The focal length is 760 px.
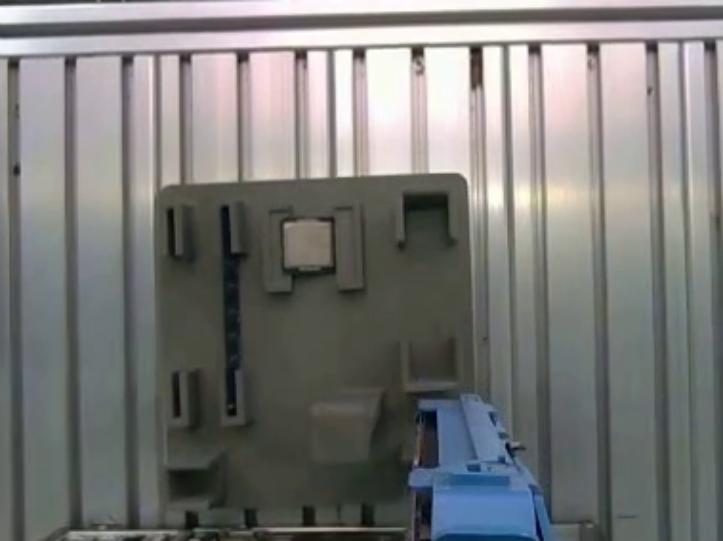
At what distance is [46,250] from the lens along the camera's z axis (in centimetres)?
53.8

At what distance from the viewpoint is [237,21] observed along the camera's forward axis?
0.535m

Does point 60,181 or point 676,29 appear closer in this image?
point 676,29

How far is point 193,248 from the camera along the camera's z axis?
0.515 metres

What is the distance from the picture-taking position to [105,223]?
0.535m

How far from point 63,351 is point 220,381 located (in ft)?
0.387

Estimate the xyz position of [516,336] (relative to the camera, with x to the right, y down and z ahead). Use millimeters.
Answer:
(105, 45, 506)

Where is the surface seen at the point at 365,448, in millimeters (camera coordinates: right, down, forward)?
(2, 86, 365)

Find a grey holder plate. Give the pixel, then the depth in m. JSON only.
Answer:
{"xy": [315, 340], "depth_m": 0.508}

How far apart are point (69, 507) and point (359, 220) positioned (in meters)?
0.279

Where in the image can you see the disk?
(464,444)

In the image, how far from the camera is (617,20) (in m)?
0.513

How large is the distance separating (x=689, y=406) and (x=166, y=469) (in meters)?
0.343

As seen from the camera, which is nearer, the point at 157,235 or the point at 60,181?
the point at 157,235

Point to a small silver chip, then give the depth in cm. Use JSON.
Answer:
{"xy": [308, 244], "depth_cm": 50.3}

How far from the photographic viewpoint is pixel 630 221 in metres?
0.503

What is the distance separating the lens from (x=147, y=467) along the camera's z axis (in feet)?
1.719

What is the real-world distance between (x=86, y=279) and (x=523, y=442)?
318mm

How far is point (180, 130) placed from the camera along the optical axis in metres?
0.534
